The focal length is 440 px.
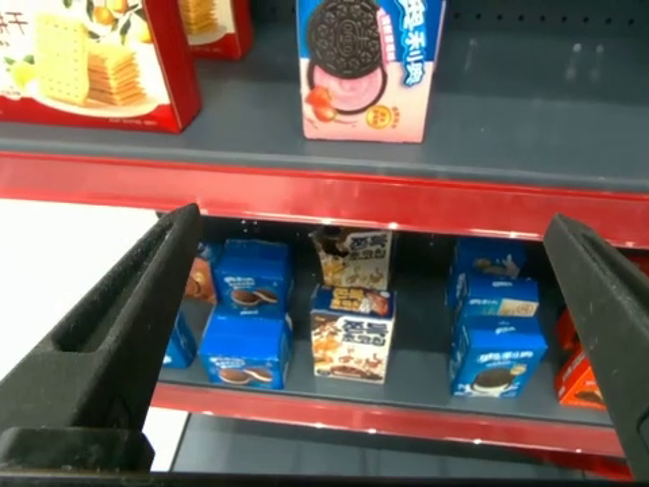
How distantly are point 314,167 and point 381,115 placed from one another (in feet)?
0.213

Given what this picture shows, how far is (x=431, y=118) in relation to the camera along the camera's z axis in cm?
37.5

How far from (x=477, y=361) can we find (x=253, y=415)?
33.0cm

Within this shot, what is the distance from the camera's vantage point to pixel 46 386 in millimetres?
73

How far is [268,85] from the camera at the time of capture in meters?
0.416

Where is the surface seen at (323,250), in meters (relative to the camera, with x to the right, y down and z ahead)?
(0.000, 0.011, 0.668)

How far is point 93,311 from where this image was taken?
0.289 ft

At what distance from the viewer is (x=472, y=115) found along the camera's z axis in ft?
1.237

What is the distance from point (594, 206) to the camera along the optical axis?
301 millimetres

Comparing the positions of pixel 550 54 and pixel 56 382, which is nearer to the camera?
pixel 56 382

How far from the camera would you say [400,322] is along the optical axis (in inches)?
28.16

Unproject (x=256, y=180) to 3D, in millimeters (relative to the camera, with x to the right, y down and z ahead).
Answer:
(-50, -46, 328)

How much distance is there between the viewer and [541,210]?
12.10 inches

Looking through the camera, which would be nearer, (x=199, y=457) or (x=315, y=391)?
(x=315, y=391)

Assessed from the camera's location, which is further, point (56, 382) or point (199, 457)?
point (199, 457)

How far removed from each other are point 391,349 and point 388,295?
156 mm

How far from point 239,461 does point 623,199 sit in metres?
0.901
